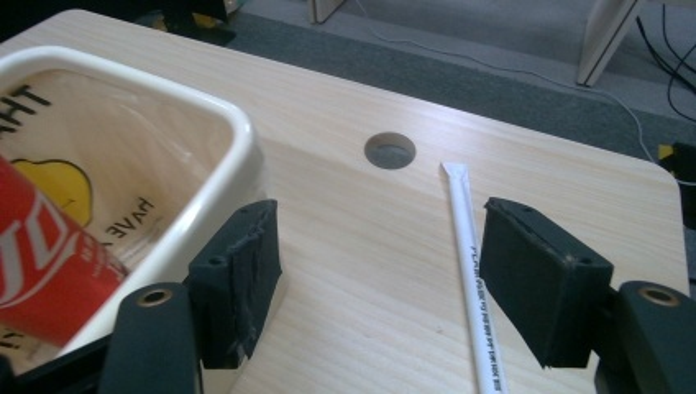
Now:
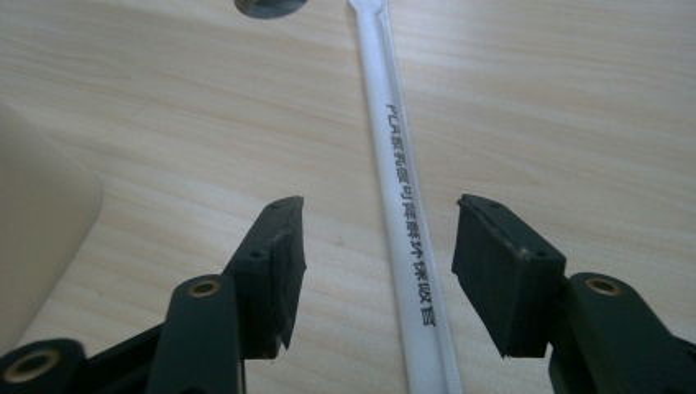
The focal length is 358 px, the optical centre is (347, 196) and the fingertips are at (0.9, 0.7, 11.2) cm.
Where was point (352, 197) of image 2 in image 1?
[446, 302]
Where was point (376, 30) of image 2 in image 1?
[462, 190]
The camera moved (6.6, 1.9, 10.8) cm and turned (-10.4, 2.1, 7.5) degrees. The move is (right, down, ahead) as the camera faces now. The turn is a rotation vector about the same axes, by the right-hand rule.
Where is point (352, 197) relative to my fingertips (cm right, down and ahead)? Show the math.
Match in image 1: (446, 302)
Lens distortion: small
With the camera's turn undone = (446, 302) rotated by (10.4, -2.1, -7.5) degrees = (437, 221)
Disparity in x = 437 - 352 = 85 px
Pixels from centre = 437 - 347 = 90 px
Depth = (focal length * move right - pixels from centre * move ahead) / disparity = (358 * 6.6 - 90 * 10.8) / 85 = (2362.8 - 972) / 85 = 1390.8 / 85 = 16.4 cm
Right of the camera = (x - centre x) * depth / focal length = (352 - 347) * 16.4 / 358 = 0.2 cm
Down from the camera = (y - centre y) * depth / focal length = (197 - 196) * 16.4 / 358 = 0.0 cm
Offset = (right, down, depth) - fingertips = (0.2, 0.0, 16.4) - (0.9, 0.7, 11.2) = (-0.7, -0.7, 5.2) cm
Between the fingers? no
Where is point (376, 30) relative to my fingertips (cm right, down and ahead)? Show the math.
Match in image 1: (462, 190)
Lens distortion: small
With the camera's turn undone = (462, 190) rotated by (10.4, -2.1, -7.5) degrees = (444, 110)
Disparity in y = 110 - 30 = 80 px
Pixels from centre = 110 - 196 = -86 px
Depth = (focal length * move down - pixels from centre * move ahead) / disparity = (358 * 1.9 - (-86) * 10.8) / 80 = (680.2 - (-928.8)) / 80 = 1609 / 80 = 20.1 cm
Right of the camera = (x - centre x) * depth / focal length = (376 - 347) * 20.1 / 358 = 1.6 cm
Down from the camera = (y - centre y) * depth / focal length = (30 - 196) * 20.1 / 358 = -9.3 cm
Offset = (right, down, depth) - fingertips = (1.6, -9.3, 20.1) - (0.9, 0.7, 11.2) = (0.7, -10.0, 8.9) cm
Between the fingers? no
